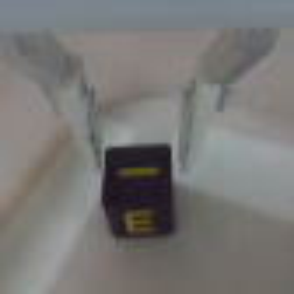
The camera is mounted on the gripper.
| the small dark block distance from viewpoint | 0.17 m. |
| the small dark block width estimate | 0.03 m. |
